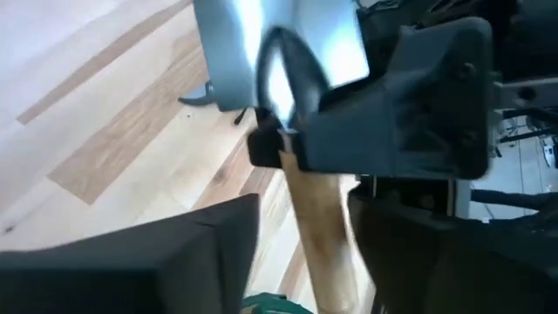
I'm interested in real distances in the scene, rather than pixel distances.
The distance of pixel 287,275 from pixel 50,72 is about 38 centimeters.
Pixel 393,113 appears at a camera distance of 10 centimeters.
Going straight from pixel 177,270 to pixel 6,199 covers 30 centimeters.
The distance between the lens and pixel 177,270 is 5 centimeters.
